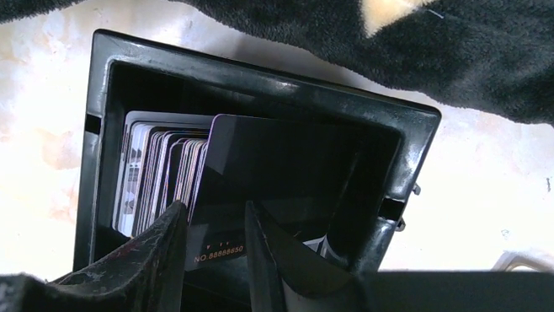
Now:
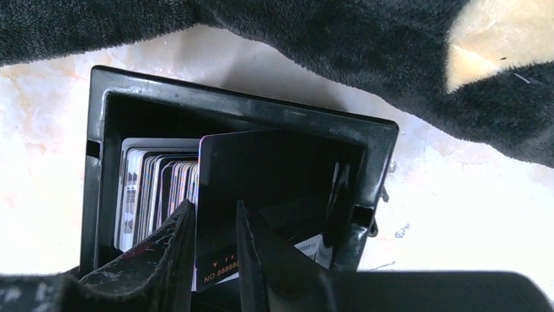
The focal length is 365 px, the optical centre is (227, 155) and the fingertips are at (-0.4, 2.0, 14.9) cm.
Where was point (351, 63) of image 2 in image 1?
[268, 14]
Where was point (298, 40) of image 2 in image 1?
out of view
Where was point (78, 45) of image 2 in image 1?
out of view
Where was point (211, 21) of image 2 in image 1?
out of view
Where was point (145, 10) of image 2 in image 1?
out of view
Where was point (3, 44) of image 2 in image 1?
out of view
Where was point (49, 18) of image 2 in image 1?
out of view
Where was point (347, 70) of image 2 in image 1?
[266, 22]
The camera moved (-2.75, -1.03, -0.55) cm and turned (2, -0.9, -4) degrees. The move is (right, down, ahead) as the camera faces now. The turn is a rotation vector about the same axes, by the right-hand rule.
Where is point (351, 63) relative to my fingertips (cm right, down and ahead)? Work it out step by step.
Match in image 1: (268, 14)
Lens distortion: small
Corrected for the turn = (268, 14) rotated by (-2, 0.9, 4) degrees = (282, 32)
Disparity in x = 282 - 351 = -69 px
Pixels from centre = 282 - 227 = 55 px
Depth = (focal length * move right - pixels from centre * move ahead) / disparity = (365 * (-2.75) - 55 * (-0.55)) / (-69) = (-1003.75 - (-30.25)) / (-69) = -973.5 / (-69) = 14.1 cm
Right of the camera = (x - centre x) * depth / focal length = (351 - 227) * 14.1 / 365 = 4.8 cm
Down from the camera = (y - centre y) * depth / focal length = (63 - 155) * 14.1 / 365 = -3.6 cm
Offset = (right, down, depth) - fingertips = (4.8, -3.6, 14.1) - (-0.4, 2.0, 14.9) = (5.2, -5.6, -0.8) cm
Would the fingertips close on that exact spot? no
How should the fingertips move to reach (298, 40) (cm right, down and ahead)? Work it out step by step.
Match in image 1: out of view, so can't triangulate
Depth by eye ≈ 14.4 cm
Right of the camera = (x - centre x) * depth / focal length = (298 - 227) * 14.4 / 365 = 2.8 cm
Down from the camera = (y - centre y) * depth / focal length = (40 - 155) * 14.4 / 365 = -4.5 cm
Offset = (right, down, depth) - fingertips = (2.8, -4.5, 14.4) - (-0.4, 2.0, 14.9) = (3.2, -6.5, -0.5) cm
Would the fingertips close on that exact spot? no
